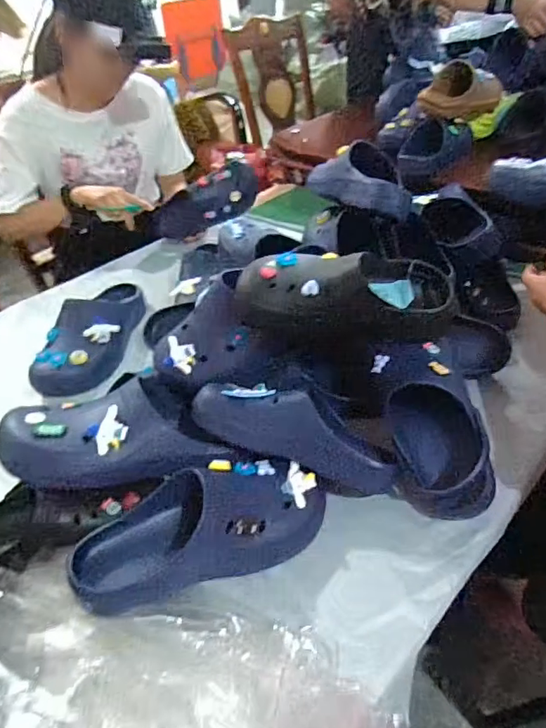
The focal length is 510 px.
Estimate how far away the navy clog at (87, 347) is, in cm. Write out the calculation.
Edges: (117, 284), (58, 398)
Actual size: about 22.2 cm
Size in pixels = sqrt((117 - 58)^2 + (398 - 284)^2) = 128 px
Depth = focal length * actual size / size in pixels = 510 * 22.2 / 128 = 88.5 cm
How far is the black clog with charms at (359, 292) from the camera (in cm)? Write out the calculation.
Edges: (233, 296), (457, 298)
Actual size: about 29.4 cm
Size in pixels = sqrt((457 - 233)^2 + (298 - 296)^2) = 224 px
Depth = focal length * actual size / size in pixels = 510 * 29.4 / 224 = 66.9 cm
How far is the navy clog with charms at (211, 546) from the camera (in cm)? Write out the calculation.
Edges: (66, 573), (326, 495)
Actual size: about 30.0 cm
Size in pixels = sqrt((326 - 66)^2 + (573 - 495)^2) = 271 px
Depth = focal length * actual size / size in pixels = 510 * 30.0 / 271 = 56.5 cm
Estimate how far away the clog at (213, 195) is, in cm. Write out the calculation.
Edges: (158, 233), (257, 174)
Actual size: about 25.2 cm
Size in pixels = sqrt((257 - 158)^2 + (233 - 174)^2) = 115 px
Depth = focal length * actual size / size in pixels = 510 * 25.2 / 115 = 111.8 cm
